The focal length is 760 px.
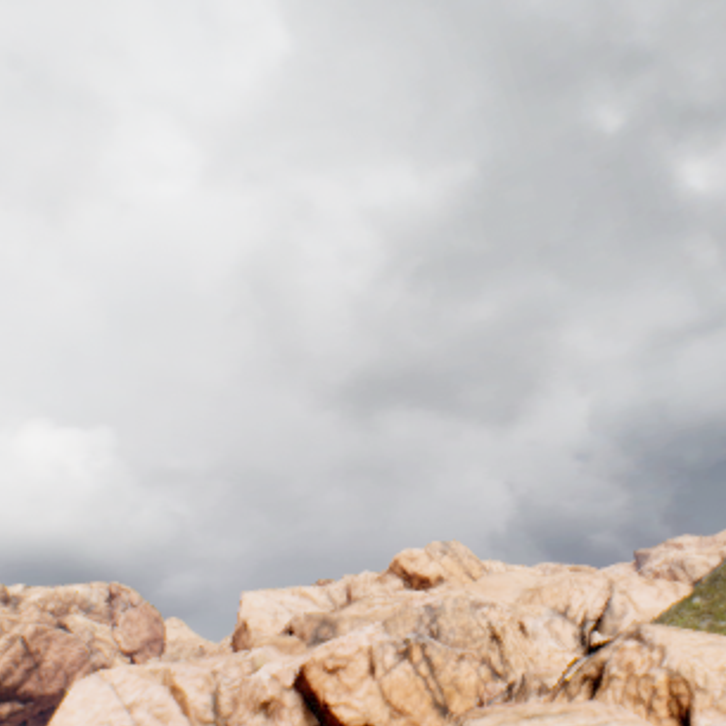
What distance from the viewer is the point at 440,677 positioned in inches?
2725

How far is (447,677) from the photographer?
69.1 m

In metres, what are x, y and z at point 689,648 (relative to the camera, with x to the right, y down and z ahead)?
(13.78, 11.96, 30.60)

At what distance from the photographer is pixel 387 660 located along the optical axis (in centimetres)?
7016

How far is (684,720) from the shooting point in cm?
2768

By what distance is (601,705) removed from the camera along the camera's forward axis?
65.4ft

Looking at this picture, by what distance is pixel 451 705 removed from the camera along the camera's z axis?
6803 cm

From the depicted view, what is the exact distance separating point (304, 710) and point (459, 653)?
48.0 ft

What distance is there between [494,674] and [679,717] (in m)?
45.3

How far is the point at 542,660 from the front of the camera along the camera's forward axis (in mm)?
75353

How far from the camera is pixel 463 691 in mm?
68593

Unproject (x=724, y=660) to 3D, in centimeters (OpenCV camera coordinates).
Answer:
(1477, 1207, 2947)

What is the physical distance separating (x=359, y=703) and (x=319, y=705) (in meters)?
4.07

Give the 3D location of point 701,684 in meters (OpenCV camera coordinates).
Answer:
(13.26, 12.49, 28.43)

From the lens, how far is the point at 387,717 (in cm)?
6750
